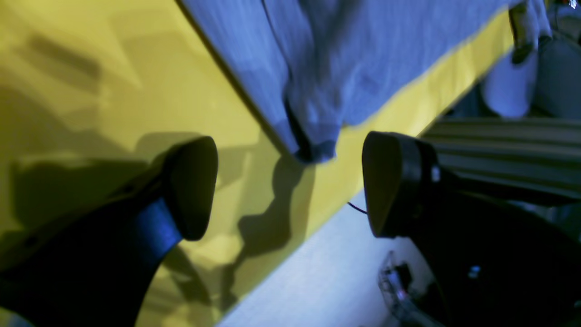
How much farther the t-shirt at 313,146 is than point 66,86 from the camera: 0.059 m.
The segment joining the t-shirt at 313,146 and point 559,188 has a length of 0.300 m.
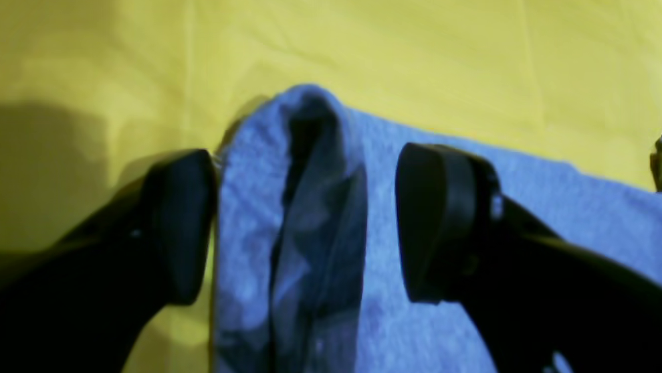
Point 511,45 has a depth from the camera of 0.245 m.
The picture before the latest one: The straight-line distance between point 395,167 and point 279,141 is 0.083 m.
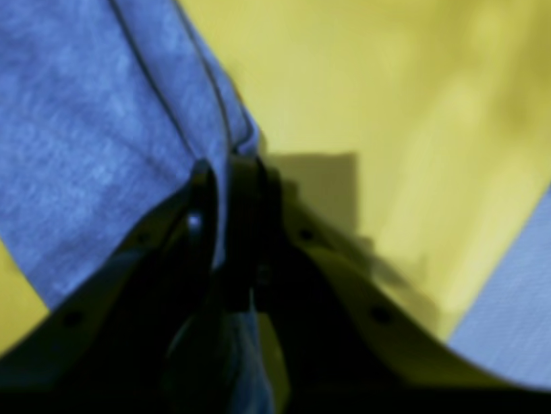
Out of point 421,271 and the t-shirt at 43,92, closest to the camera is the t-shirt at 43,92.
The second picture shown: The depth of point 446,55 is 0.209 m.
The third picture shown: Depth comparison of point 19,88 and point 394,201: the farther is point 394,201.
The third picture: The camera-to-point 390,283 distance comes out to 0.159 m.
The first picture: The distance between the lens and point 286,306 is 1.375 m.
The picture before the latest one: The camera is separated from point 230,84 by 0.137 m.
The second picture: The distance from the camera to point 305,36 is 0.161 m.
